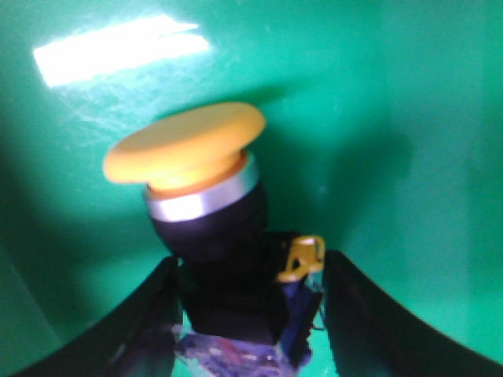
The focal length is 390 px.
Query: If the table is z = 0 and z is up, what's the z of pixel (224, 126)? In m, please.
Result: 0.023 meters.
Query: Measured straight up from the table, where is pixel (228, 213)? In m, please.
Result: 0.030 meters.
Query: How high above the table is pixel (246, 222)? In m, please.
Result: 0.028 meters.
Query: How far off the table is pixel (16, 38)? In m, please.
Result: 0.000 meters.
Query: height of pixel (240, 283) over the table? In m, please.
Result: 0.031 meters.
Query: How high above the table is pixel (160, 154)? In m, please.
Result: 0.028 meters.
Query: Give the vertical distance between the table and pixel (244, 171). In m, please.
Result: 0.023 meters.
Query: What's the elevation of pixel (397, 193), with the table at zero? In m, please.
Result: 0.000 meters.
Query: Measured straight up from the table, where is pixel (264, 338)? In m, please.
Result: 0.037 meters.
